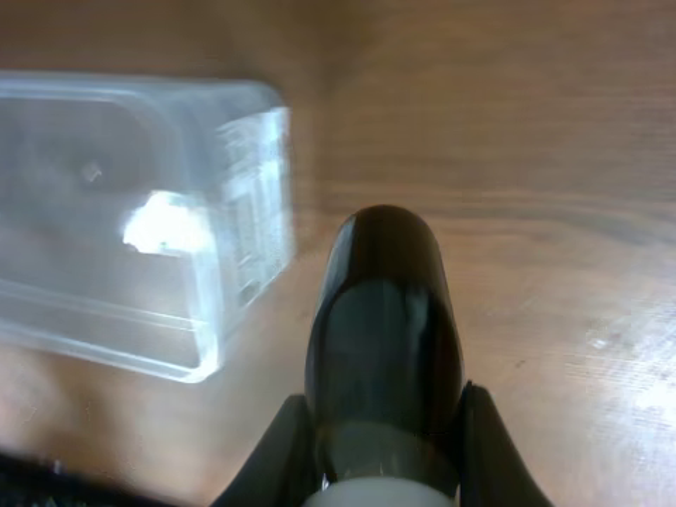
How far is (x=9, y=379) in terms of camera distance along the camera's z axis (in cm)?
49.4

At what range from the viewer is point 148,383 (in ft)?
1.337

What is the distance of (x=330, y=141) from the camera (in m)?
0.249

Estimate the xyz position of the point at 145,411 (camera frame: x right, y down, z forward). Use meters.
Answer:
(-0.177, 0.146, 0.428)

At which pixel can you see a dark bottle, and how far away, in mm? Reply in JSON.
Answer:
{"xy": [382, 327], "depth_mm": 87}

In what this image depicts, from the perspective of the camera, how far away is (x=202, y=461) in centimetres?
42.9

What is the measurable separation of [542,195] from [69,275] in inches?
14.27

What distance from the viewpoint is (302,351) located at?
32.4 centimetres

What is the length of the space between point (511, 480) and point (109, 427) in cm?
49.7

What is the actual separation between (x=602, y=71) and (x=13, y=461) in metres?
0.717

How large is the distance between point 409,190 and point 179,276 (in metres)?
0.185

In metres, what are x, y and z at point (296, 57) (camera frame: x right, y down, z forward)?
(-0.021, -0.102, 0.237)

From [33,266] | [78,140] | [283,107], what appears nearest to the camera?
[283,107]

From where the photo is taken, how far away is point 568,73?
19.5 centimetres

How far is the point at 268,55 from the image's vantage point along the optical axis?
0.242 meters

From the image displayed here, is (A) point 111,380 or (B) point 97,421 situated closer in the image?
(A) point 111,380

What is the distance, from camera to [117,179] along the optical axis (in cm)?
31.6

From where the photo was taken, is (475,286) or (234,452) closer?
(475,286)
